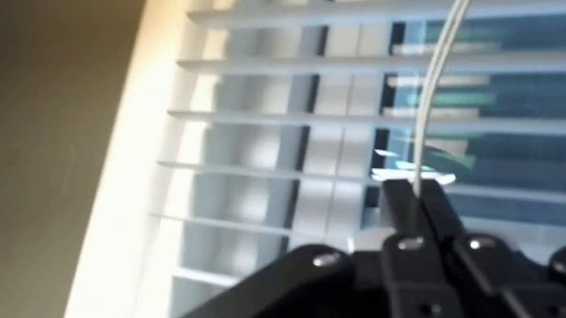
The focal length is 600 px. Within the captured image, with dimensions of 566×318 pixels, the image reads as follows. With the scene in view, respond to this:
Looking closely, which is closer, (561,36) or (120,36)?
(561,36)

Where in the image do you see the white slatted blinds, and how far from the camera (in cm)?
[278, 17], 30.0 cm

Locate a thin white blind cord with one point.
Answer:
(446,37)

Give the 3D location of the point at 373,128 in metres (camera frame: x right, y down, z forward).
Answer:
(0.043, -0.014, 0.280)

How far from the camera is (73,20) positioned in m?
0.342

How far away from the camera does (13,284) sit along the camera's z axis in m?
0.300

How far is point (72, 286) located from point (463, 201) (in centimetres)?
18.3

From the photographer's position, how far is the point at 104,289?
0.847 feet

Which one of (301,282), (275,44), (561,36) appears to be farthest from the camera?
(275,44)

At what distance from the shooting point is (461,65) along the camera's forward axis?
272 millimetres

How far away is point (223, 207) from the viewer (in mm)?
277

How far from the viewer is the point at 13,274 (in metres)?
0.302

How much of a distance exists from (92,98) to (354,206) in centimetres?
14.9

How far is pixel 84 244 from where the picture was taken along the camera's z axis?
27.2 cm

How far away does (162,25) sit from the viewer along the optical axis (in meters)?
0.292

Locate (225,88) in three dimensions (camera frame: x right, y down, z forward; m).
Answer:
(-0.027, -0.033, 0.282)

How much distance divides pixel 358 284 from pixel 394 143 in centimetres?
16.1

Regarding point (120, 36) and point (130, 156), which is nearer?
point (130, 156)

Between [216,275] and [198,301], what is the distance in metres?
0.014
